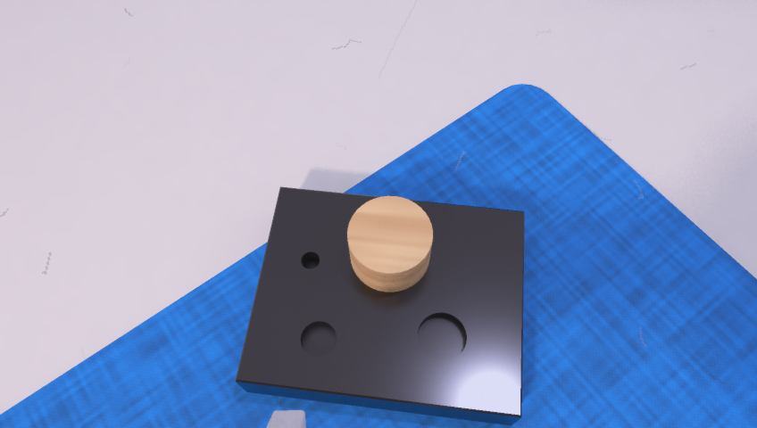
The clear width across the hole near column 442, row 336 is 0.014 m.
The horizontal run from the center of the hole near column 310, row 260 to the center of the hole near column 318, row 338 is 0.024 m.
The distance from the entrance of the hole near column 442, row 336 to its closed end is 0.004 m.
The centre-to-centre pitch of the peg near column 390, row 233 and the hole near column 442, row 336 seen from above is 0.029 m.
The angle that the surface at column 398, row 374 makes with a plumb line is 90 degrees.
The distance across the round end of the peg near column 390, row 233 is 0.024 m.
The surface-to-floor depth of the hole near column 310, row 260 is 0.005 m.
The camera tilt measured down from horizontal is 63 degrees.
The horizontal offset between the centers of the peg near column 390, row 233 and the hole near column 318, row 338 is 0.032 m.
